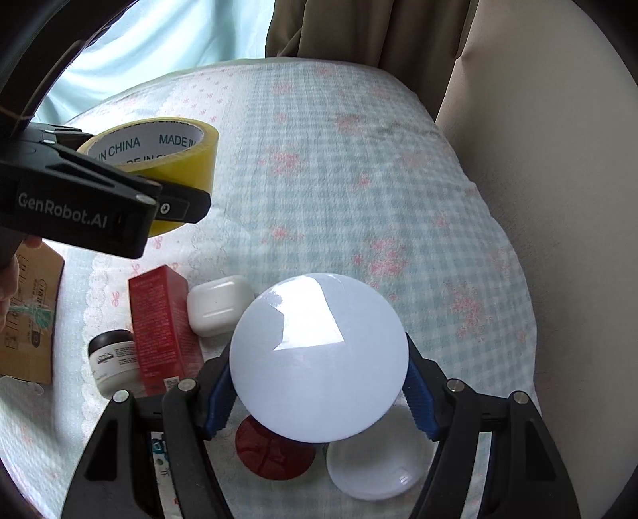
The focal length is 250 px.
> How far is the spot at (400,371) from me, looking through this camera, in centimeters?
7.5
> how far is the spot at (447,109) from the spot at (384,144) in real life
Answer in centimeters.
43.1
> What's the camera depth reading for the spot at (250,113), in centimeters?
29.4
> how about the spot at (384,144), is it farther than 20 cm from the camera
Yes.
